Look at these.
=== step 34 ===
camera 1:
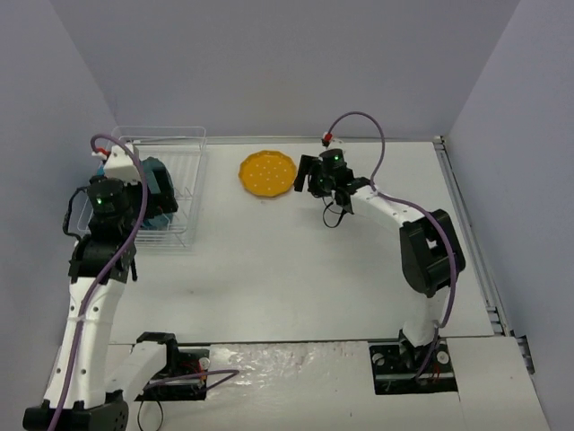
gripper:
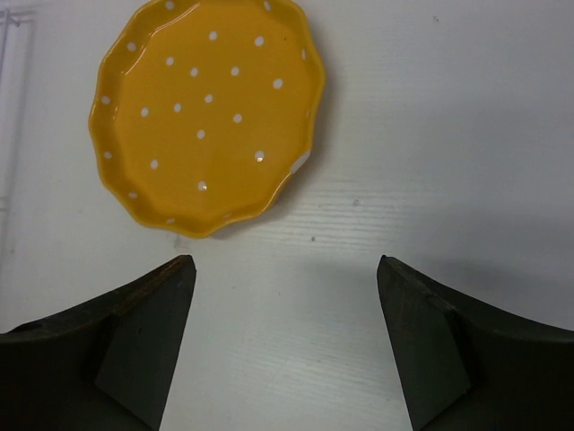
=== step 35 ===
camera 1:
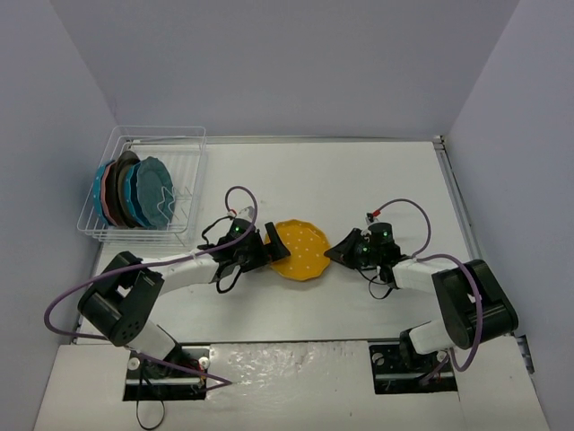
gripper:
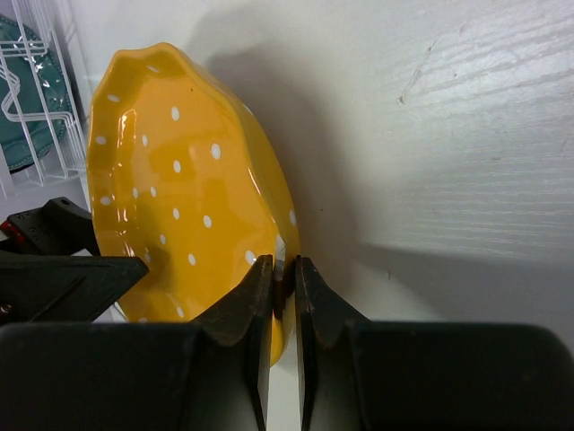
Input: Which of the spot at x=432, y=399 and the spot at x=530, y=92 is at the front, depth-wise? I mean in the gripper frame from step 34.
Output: The spot at x=432, y=399
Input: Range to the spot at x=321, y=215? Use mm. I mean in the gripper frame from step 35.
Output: 167 mm
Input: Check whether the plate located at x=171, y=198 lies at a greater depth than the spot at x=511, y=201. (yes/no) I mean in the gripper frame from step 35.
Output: Yes
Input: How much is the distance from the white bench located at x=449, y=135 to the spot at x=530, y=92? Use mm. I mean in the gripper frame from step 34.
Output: 51 mm
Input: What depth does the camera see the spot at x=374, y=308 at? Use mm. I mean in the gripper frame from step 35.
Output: 155 mm
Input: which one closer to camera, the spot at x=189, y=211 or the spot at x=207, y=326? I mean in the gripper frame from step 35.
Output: The spot at x=207, y=326
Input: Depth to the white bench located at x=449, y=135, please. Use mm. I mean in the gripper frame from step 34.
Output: 222 mm
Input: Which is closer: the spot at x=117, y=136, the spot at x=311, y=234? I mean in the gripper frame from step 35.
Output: The spot at x=311, y=234
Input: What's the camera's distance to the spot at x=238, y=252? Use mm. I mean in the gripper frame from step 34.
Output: 264 mm
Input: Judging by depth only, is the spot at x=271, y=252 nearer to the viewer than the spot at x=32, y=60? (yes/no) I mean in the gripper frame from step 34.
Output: Yes
